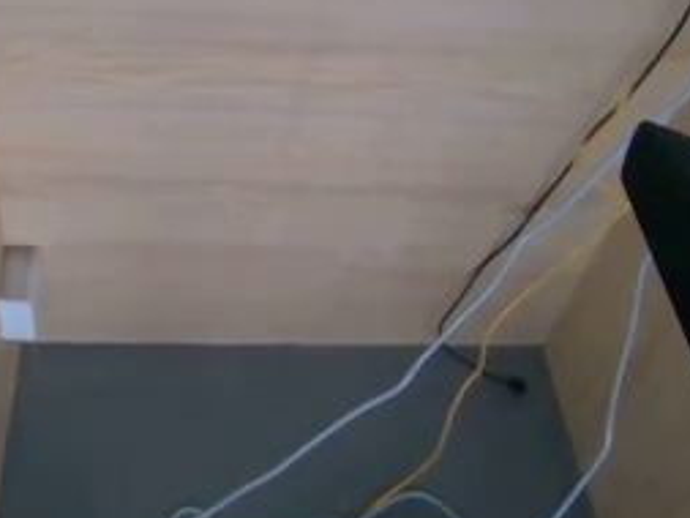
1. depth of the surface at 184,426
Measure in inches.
about 46.8 in
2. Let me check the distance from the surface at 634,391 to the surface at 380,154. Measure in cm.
about 42.2 cm
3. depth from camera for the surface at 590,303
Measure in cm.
about 121.6 cm
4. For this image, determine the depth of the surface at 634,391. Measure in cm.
about 114.1 cm
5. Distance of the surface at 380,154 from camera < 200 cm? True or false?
true
